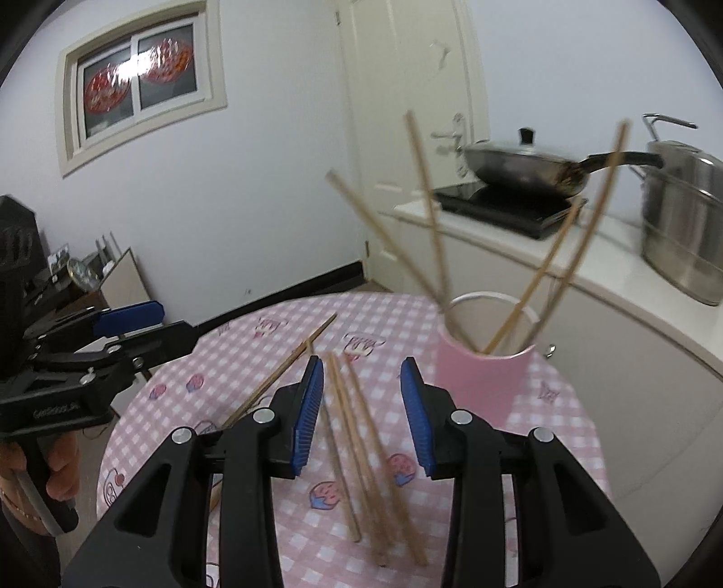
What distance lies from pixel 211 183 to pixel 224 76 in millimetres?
618

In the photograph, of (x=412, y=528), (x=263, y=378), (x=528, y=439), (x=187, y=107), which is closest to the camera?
(x=528, y=439)

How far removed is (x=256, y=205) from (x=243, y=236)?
191mm

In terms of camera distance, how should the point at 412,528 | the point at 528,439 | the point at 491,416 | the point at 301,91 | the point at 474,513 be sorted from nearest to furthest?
the point at 474,513 → the point at 528,439 → the point at 412,528 → the point at 491,416 → the point at 301,91

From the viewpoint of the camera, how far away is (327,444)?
0.755 ft

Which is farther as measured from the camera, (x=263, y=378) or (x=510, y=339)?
(x=263, y=378)

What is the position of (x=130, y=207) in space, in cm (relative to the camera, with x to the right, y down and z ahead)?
(-121.0, -46.2, 104.4)

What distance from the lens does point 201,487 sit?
53mm

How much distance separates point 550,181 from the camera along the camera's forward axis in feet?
1.321

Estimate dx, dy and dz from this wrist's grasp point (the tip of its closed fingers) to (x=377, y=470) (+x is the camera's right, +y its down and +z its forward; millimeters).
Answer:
(13, 111, 74)

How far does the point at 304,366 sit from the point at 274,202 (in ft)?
4.483

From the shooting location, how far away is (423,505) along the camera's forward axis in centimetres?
16.9

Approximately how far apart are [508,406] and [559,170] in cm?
43.7

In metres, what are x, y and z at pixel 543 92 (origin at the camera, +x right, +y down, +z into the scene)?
(0.539, -0.597, 0.522)

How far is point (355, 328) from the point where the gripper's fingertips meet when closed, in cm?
24.4

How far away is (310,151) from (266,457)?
165.3cm

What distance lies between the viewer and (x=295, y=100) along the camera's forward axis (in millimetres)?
1257

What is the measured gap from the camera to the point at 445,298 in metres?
0.194

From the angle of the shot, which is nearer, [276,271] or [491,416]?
[491,416]

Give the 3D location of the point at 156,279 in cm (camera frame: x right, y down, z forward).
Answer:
(-114.7, -9.0, 126.8)

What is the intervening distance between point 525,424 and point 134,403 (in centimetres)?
47.5

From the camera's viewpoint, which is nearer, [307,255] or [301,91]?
[301,91]

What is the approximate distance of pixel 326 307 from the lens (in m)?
0.426

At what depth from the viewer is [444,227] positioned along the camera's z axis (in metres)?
0.506

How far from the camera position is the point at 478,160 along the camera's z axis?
1.637 feet

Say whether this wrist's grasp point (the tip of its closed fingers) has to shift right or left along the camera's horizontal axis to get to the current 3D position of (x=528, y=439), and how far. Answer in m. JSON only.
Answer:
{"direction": "right", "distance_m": 0.049}

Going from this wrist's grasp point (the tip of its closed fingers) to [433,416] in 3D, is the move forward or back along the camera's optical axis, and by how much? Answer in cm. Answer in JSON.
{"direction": "back", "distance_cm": 4.9}
